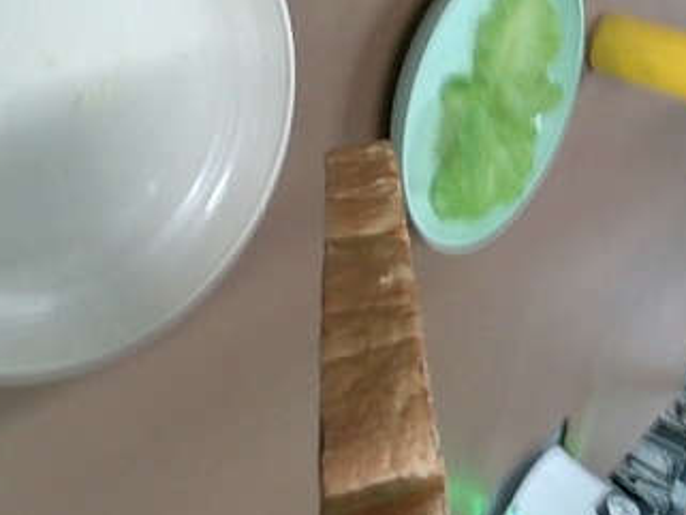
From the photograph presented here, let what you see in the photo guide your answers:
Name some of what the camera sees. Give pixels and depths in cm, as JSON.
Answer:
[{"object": "bread slice", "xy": [383, 419], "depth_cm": 12.7}, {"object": "bare beige plate", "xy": [20, 97], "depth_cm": 31.4}]

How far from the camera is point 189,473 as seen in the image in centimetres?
48.1

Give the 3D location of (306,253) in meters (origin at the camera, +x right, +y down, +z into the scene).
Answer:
(-0.020, -0.002, 0.486)

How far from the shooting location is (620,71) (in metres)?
0.655

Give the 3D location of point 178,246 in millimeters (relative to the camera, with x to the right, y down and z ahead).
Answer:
(-73, -4, 385)

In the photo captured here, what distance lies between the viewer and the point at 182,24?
35.5 cm

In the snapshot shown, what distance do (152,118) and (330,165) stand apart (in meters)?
0.182

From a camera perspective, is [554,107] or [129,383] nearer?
[129,383]

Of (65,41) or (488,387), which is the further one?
(488,387)

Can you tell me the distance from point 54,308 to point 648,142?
2.269 ft

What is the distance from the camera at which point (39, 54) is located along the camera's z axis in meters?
0.313

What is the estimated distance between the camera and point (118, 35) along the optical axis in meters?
0.335

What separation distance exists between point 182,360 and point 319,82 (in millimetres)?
161

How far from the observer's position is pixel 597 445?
3.934 ft

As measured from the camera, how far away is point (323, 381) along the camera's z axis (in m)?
0.137

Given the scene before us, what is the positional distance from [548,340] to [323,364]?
75.0 centimetres

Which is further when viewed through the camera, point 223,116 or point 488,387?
point 488,387

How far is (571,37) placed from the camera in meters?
0.578
